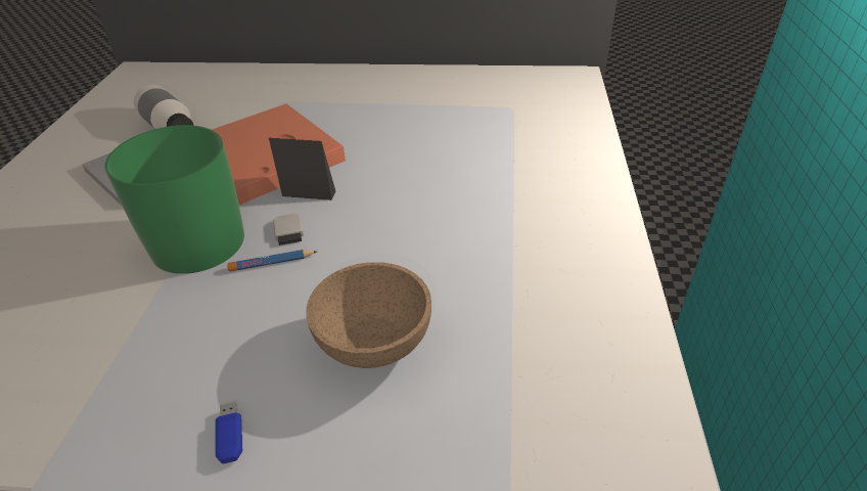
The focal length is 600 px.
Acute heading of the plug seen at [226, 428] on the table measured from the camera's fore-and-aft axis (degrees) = 14
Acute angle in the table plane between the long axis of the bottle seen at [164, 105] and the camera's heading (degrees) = 40
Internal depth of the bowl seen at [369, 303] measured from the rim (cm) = 4.2
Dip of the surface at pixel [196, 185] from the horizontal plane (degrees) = 90
